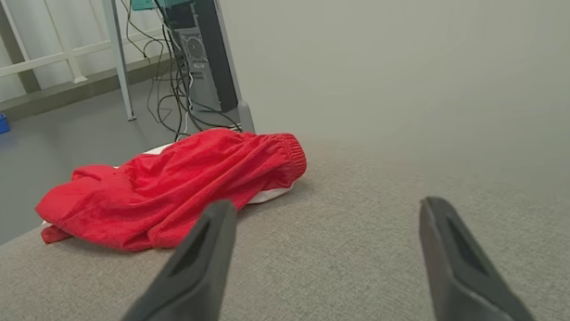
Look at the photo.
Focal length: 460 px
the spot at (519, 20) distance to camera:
58 cm.
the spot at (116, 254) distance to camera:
38 cm.
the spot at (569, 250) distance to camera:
27 cm.
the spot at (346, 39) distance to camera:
83 cm.
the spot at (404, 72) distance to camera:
76 cm.
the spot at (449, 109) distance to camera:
72 cm.
